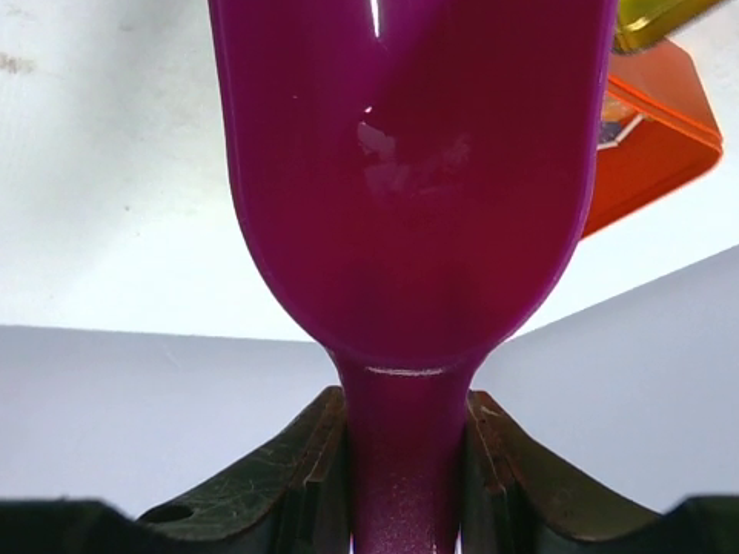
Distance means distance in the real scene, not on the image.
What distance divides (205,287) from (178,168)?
18.8 centimetres

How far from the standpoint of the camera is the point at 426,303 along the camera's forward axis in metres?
0.087

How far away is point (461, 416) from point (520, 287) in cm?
2.9

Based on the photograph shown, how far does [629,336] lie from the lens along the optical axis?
0.712 meters

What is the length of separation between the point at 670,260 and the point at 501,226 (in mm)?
617

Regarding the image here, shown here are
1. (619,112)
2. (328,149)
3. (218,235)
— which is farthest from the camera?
(218,235)

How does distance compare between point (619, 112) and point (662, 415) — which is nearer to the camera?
point (619, 112)

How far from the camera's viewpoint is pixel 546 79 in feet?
0.247

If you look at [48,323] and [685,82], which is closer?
[685,82]

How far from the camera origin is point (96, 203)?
37.8 centimetres

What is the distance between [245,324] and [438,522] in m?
0.540

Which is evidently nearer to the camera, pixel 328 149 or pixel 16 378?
pixel 328 149

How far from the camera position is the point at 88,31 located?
0.257 meters

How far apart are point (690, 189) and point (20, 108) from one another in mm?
453

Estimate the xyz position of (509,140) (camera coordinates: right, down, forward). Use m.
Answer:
(0.018, -0.018, 0.078)

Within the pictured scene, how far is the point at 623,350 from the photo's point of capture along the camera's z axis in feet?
2.347

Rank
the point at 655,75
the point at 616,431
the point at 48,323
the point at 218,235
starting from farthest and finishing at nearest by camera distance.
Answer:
the point at 616,431, the point at 48,323, the point at 218,235, the point at 655,75

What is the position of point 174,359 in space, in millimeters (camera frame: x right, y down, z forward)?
(-208, 89, 658)

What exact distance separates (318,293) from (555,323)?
2.488 feet

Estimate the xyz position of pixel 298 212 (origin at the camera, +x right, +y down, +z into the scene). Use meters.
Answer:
(-0.010, -0.009, 0.084)

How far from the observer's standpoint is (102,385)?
607 mm

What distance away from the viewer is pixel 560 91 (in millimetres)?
76

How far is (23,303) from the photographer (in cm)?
50.0
